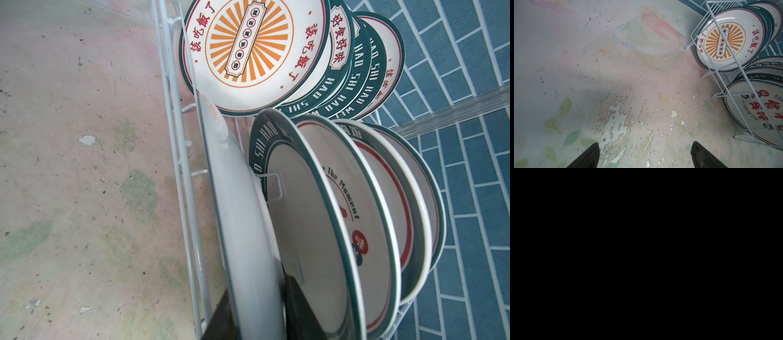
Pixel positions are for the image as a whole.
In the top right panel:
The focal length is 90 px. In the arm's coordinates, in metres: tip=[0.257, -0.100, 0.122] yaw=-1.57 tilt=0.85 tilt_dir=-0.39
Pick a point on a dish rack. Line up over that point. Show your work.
Dish rack: pixel (741, 68)
Where the gripper would land: (621, 134)
Offset right in the image ~ 0.246 m
Offset up in the image ~ 0.135 m
Image right, in the arm's axes = (cos(yaw), sin(yaw)) = (cos(-1.57), sin(-1.57)) = (0.001, -1.000)
Image up, in the arm's axes = (-sin(yaw), cos(yaw)) = (1.000, 0.001)
Move = offset right * image right + offset up * image up = 0.246 * (0.001, -1.000) + 0.135 * (1.000, 0.001) = (0.135, -0.246) m
Goal = tip + move = (0.257, -0.100) + (0.135, -0.246) = (0.392, -0.346) m
Distance to move = sqrt(0.135**2 + (-0.246)**2) = 0.281 m
Already lined up (within 0.02 m)? 0.281 >= 0.02, so no
